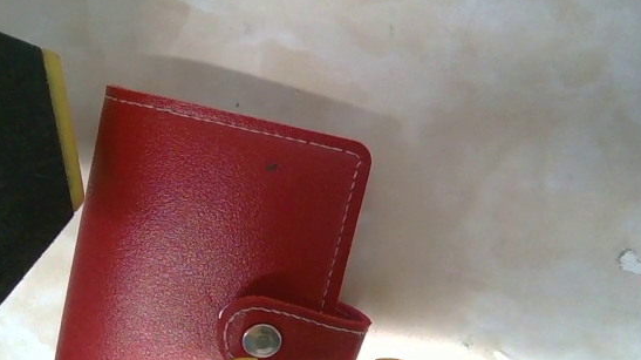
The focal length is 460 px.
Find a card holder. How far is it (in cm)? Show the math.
Position in the image: (210, 238)
Edges: (74, 259), (369, 325)
Size in the image = √((369 − 74)² + (325 − 259)²) = 302 px
Actual size ≈ 7.8 cm
Distance from the camera = focal length × actual size ÷ size in the image = 460 × 7.8 ÷ 302 = 11.9 cm
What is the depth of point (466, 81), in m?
0.126
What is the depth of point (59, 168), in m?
0.102
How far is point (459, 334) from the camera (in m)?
0.135
